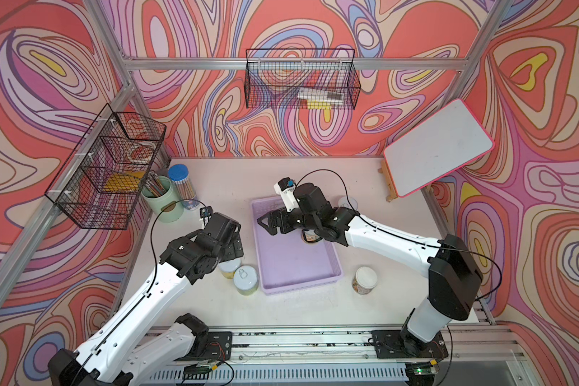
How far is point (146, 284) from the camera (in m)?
0.462
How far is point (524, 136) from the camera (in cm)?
71.9
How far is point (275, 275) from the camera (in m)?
0.874
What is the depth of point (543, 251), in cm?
66.7
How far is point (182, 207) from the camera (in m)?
1.029
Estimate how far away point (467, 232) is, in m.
0.945
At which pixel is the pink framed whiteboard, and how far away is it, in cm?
(414, 160), 110.3 cm
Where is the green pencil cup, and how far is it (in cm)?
(159, 193), 93.9 cm
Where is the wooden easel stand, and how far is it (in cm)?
(393, 194), 103.5 cm
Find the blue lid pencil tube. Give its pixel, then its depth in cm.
(178, 173), 90.8 cm
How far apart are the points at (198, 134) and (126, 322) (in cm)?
86.7
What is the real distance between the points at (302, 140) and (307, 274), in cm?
59.8
